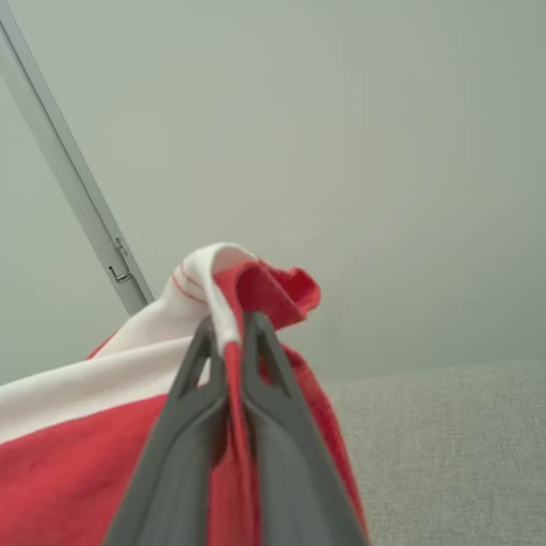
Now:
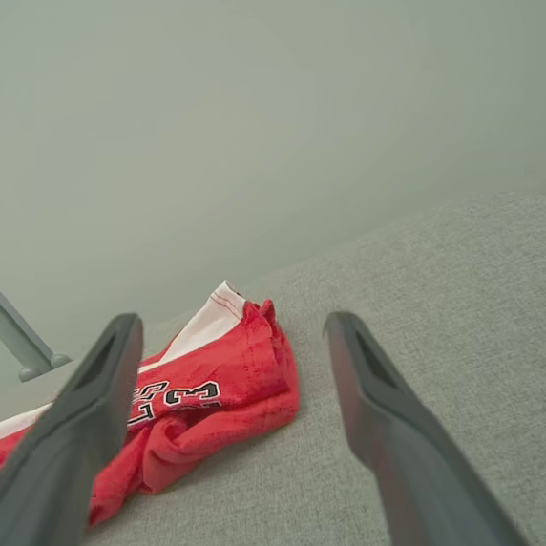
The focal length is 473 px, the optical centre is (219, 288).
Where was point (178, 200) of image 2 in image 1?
[355, 241]
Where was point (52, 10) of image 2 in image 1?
[273, 24]
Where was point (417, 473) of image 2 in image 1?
on the gripper
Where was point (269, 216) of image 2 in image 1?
[458, 279]
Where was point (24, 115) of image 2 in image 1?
[216, 126]
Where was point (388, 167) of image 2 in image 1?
out of view
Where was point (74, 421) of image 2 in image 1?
on the gripper
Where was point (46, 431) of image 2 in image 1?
on the gripper
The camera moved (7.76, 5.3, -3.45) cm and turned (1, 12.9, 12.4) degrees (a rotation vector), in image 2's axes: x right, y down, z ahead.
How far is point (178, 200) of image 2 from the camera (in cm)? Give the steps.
In image 1: (355, 241)
Lens distortion: small
Without the rotation = (355, 241) rotated by (-1, -12.9, -12.4) degrees = (234, 235)
Disparity in x = 234 - 178 = 56 px
Pixels from centre = 234 - 219 = 15 px
Depth = (focal length × move right - pixels from centre × move ahead) / disparity = (473 × 7.76 - 15 × (-3.45)) / 56 = (3670.48 - (-51.75)) / 56 = 3722.23 / 56 = 66.5 cm
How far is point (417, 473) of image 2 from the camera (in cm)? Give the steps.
In image 1: it moves with the camera, so can't triangulate
Estimated depth ≈ 6.8 cm
